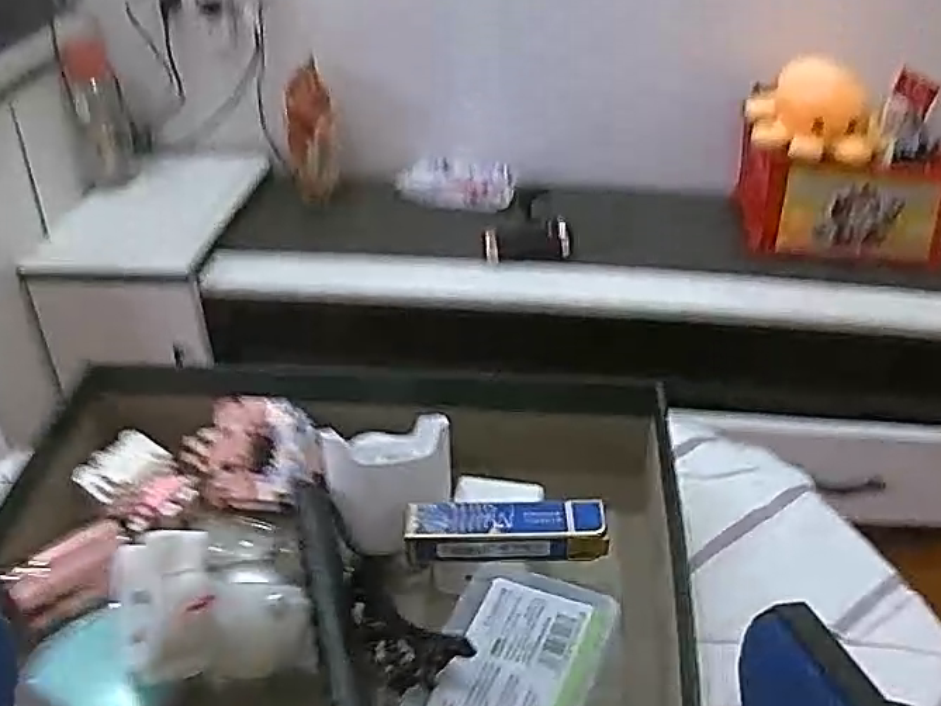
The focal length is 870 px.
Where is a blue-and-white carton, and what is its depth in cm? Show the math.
Location: (502, 519)
Edges: (404, 533), (608, 529)
Size in the image = √((608 − 404)² + (533 − 529)²) = 204 px
Real size ≈ 8.1 cm
Distance = focal length × real size / size in the image = 870 × 8.1 / 204 = 34.5 cm
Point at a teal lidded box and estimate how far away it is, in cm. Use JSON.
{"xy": [94, 668], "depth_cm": 29.8}
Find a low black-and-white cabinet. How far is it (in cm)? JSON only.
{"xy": [601, 287], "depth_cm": 114.3}
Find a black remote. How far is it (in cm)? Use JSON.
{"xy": [338, 642], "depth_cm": 29.0}
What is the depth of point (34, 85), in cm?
126.1
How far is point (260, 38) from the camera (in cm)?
137.7
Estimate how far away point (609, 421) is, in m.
0.389
